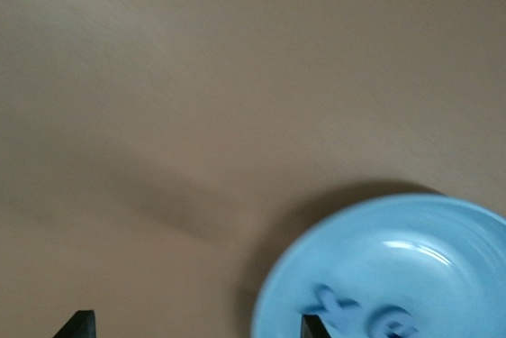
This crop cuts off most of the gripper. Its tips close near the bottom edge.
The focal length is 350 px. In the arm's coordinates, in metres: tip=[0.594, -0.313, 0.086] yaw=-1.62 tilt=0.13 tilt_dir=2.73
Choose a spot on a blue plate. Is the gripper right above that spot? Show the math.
Blue plate: at (401, 273)
Where the gripper would land: (211, 259)
Gap right in the picture ≈ 0.133 m
Gap up in the picture ≈ -0.009 m
Picture right, in the arm's axes = (cos(yaw), sin(yaw)) = (cos(-1.62), sin(-1.62)) = (-0.049, -0.999)
Picture up, in the arm's axes = (-sin(yaw), cos(yaw)) = (0.999, -0.049)
Move = gap right * picture right + gap up * picture up = 0.133 * (-0.049, -0.999) + (-0.009) * (0.999, -0.049) = (-0.016, -0.132) m
Goal = tip + move = (0.594, -0.313) + (-0.016, -0.132) = (0.578, -0.445) m
Length of the move = sqrt((-0.016)^2 + (-0.132)^2) = 0.133 m
Lined up (within 0.02 m)? 0.133 >= 0.02, so no
